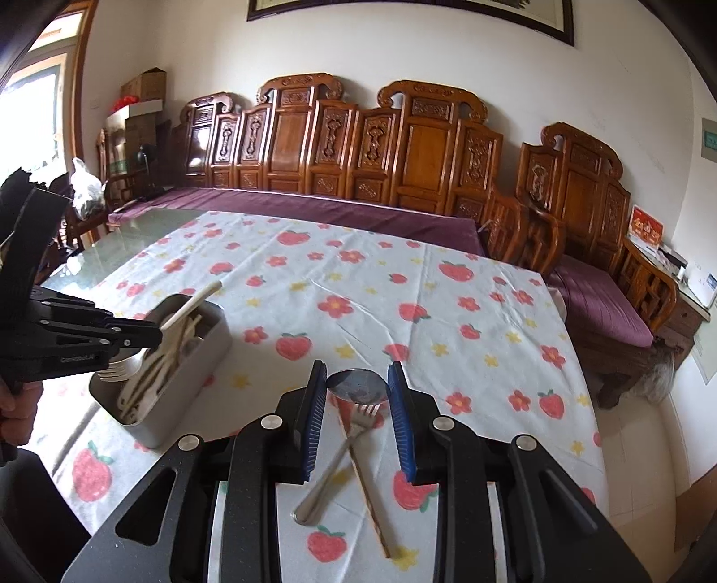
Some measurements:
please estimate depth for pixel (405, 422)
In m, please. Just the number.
0.083
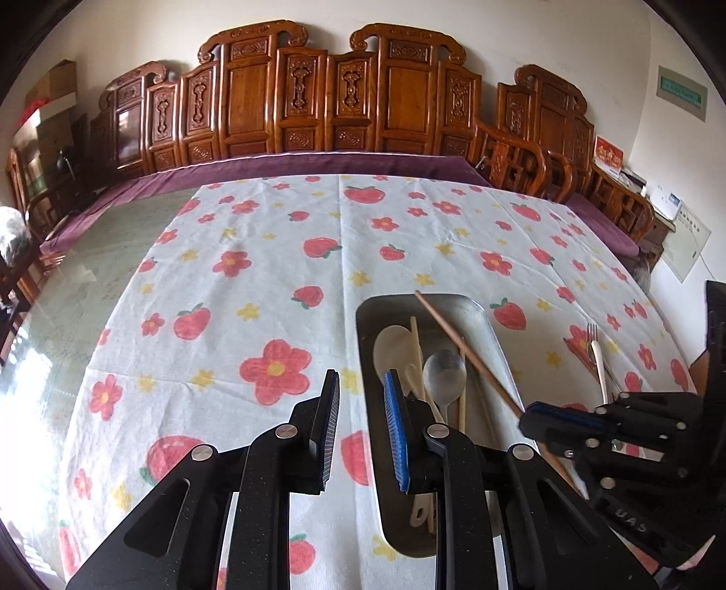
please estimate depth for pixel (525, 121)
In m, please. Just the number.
0.981
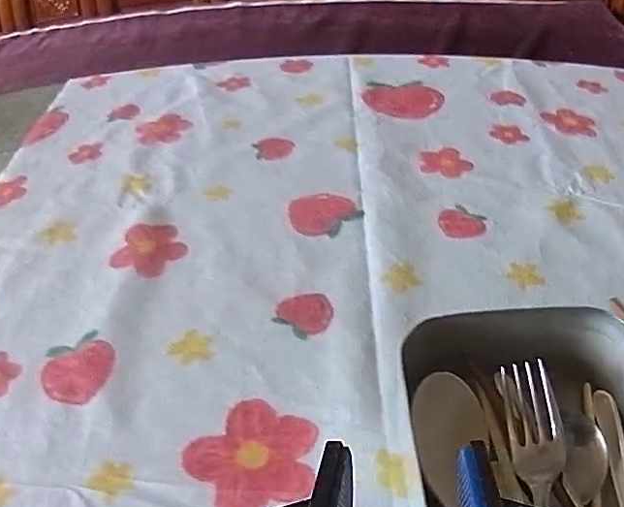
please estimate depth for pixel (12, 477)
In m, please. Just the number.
0.280
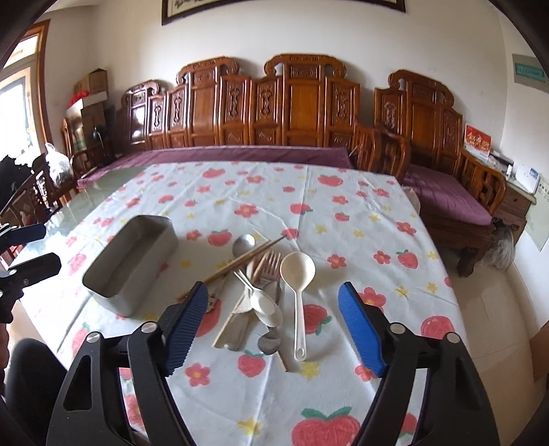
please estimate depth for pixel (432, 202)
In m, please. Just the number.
0.707
